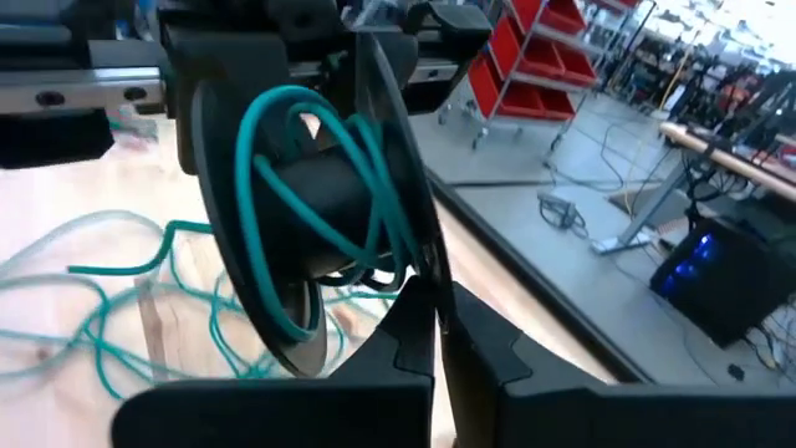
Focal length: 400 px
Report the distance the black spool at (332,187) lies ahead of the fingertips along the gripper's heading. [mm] 13
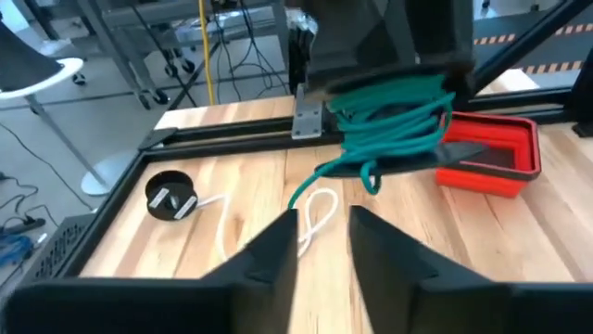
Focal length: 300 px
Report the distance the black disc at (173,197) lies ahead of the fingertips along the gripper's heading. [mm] 283
